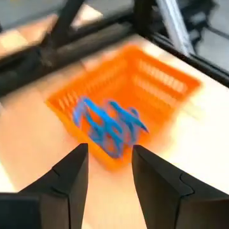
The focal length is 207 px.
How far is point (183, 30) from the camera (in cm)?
35.3
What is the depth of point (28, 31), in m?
0.41
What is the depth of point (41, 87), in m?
0.30
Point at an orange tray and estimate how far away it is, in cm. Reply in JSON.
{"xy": [129, 86], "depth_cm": 29.0}
